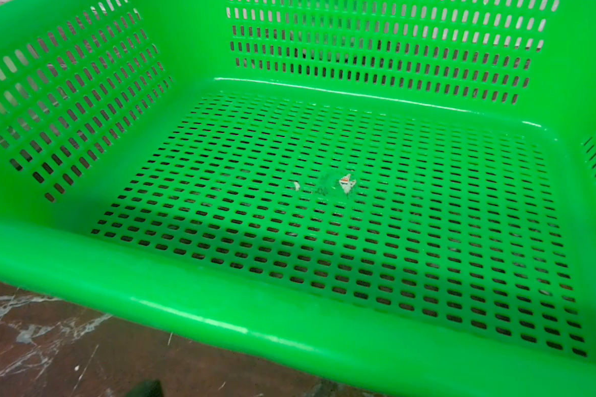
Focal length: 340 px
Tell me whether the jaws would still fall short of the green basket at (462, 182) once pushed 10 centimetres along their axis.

Yes

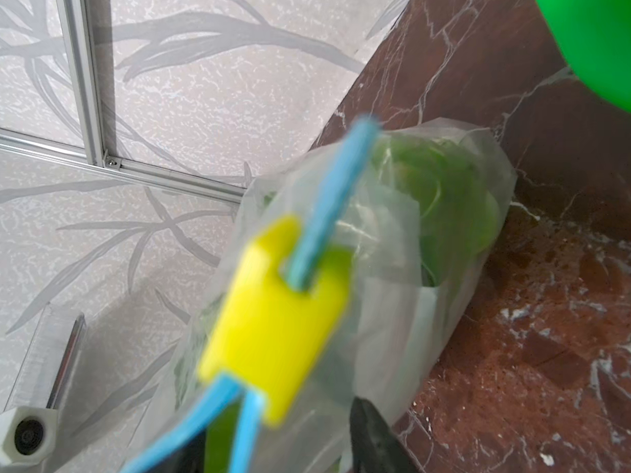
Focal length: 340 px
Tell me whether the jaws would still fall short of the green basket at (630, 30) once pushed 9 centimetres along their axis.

No

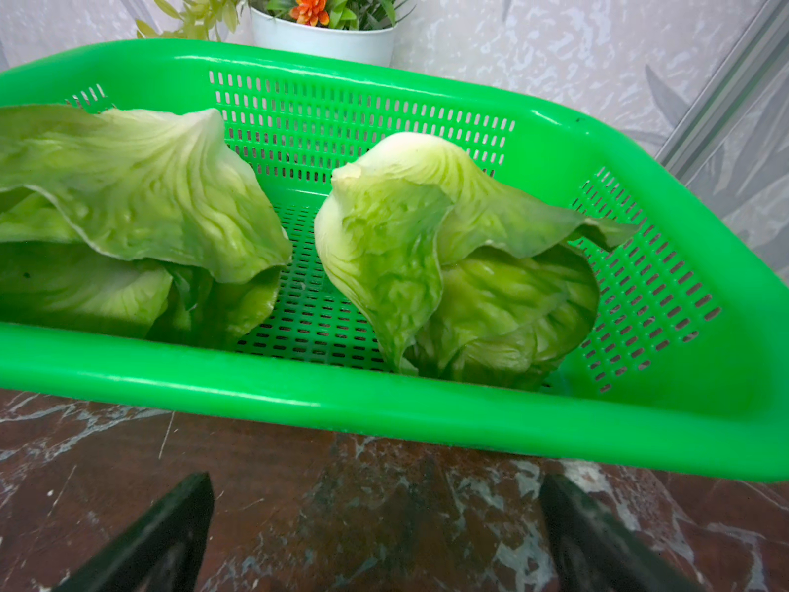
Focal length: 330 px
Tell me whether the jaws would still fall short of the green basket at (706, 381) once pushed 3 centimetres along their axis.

Yes

